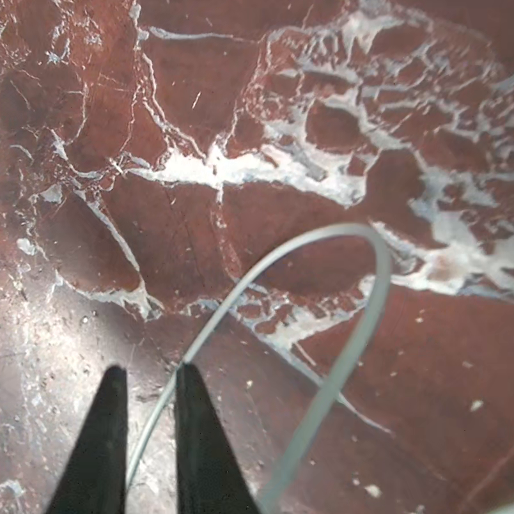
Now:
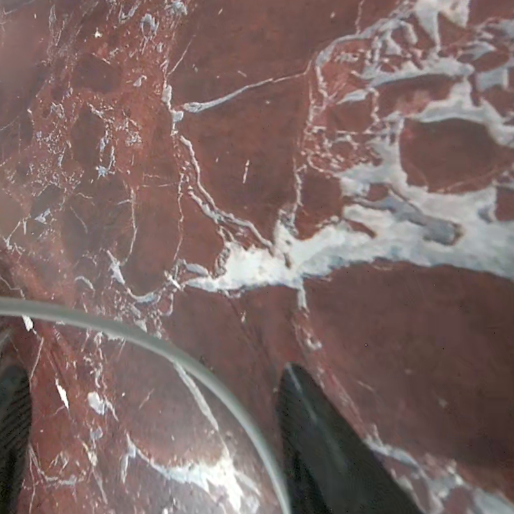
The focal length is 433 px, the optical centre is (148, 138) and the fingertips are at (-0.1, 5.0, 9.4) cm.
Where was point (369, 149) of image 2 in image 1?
[288, 111]
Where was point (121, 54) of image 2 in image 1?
out of view
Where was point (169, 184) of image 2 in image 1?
[125, 90]
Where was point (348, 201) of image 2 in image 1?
[266, 141]
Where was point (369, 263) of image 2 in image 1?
[269, 183]
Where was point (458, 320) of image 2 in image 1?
[310, 222]
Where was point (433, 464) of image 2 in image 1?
[276, 293]
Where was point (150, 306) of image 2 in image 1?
[92, 181]
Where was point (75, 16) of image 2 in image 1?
out of view
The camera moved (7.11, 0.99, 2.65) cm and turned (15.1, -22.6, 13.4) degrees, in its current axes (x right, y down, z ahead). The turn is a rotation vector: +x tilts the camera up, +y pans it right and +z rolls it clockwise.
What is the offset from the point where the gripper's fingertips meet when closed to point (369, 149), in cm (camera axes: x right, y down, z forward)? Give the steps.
Same point in image 1: (288, 111)
Lens distortion: small
With the camera's turn undone = (288, 111) rotated by (-15.1, 22.6, -13.4) degrees = (521, 170)
Disparity in x = 521 - 369 = 152 px
Pixels from centre = 521 - 148 = 373 px
Depth = (focal length · move right - pixels from centre · move ahead) / disparity = (433 · 7.11 - 373 · 2.65) / 152 = (3078.63 - 988.45) / 152 = 2090.18 / 152 = 13.8 cm
Right of the camera = (x - centre x) · depth / focal length = (369 - 148) · 13.8 / 433 = 7.0 cm
Down from the camera = (y - centre y) · depth / focal length = (149 - 138) · 13.8 / 433 = 0.4 cm
Offset = (right, down, depth) - fingertips = (7.0, 0.4, 13.8) - (-0.1, 5.0, 9.4) = (7.1, -4.6, 4.4) cm
Would closing now pinch that exact spot? no
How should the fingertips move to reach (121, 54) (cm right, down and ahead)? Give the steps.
Same point in image 1: out of view, so can't triangulate
Estimated depth ≈ 24.7 cm
Right of the camera ≈ -1.6 cm
Down from the camera ≈ -4.5 cm
Offset = (right, down, depth) - fingertips = (-1.6, -4.5, 24.7) - (-0.1, 5.0, 9.4) = (-1.5, -9.5, 15.3) cm
Would closing now pinch that exact spot? no
